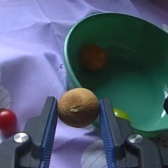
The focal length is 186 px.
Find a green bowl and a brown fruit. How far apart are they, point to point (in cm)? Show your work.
Green bowl: at (140, 28), depth ≈ 31.3 cm
Brown fruit: at (78, 107), depth ≈ 10.8 cm
Offset across the image ≈ 13.4 cm
Depth offset = 31.3 - 10.8 = 20.5 cm
Straight-line distance = sqrt(offset across the image^2 + depth offset^2) = sqrt(13.4^2 + 20.5^2) = 24.5 cm
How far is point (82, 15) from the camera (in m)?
0.386
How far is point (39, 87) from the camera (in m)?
0.237
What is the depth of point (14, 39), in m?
0.314
